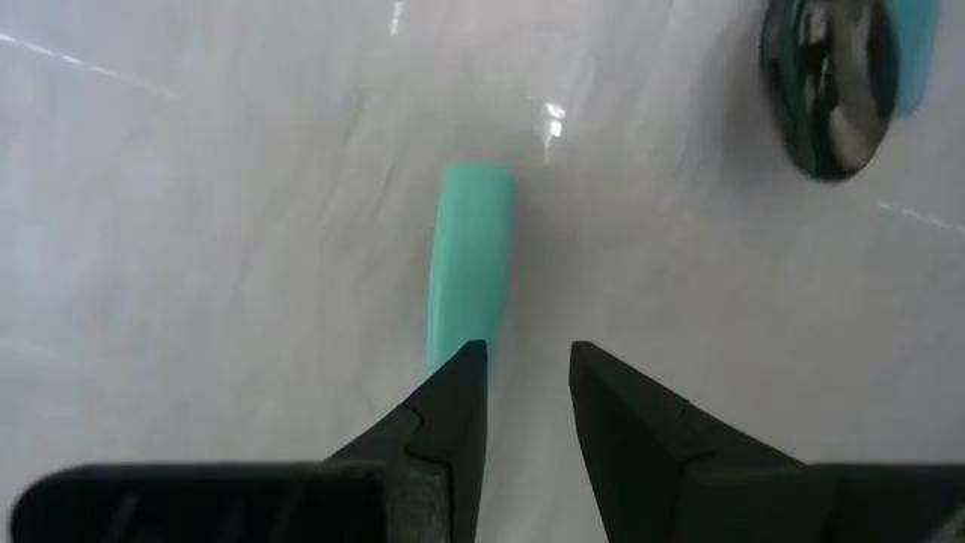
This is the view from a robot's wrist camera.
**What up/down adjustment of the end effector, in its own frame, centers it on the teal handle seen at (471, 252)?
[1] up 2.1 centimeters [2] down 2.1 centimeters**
1

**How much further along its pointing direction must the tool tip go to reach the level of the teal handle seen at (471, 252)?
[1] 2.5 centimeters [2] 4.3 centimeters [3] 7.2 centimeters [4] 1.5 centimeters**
4

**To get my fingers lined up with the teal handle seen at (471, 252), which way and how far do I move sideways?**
left 1.4 centimeters

